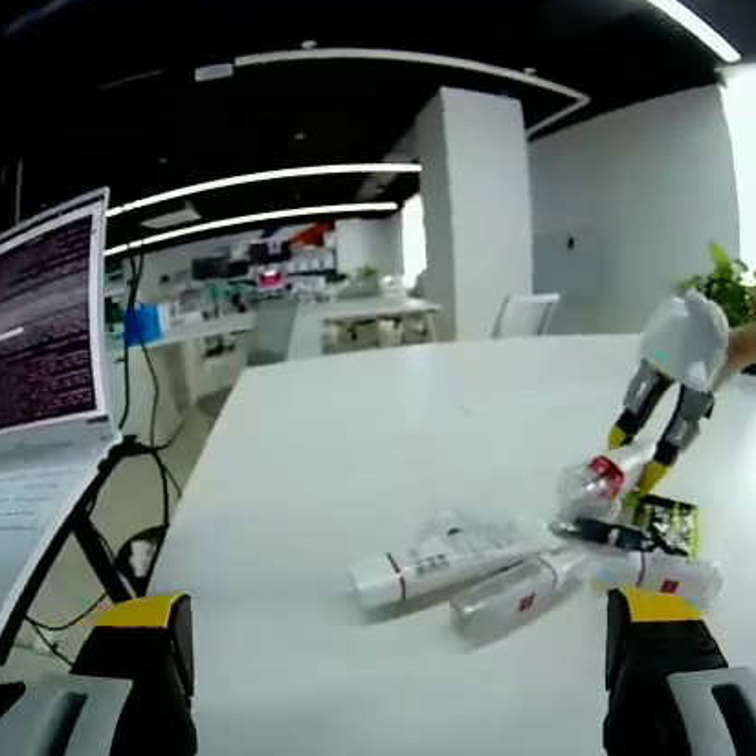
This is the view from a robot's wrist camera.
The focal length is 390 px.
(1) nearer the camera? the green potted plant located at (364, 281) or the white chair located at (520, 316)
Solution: white chair
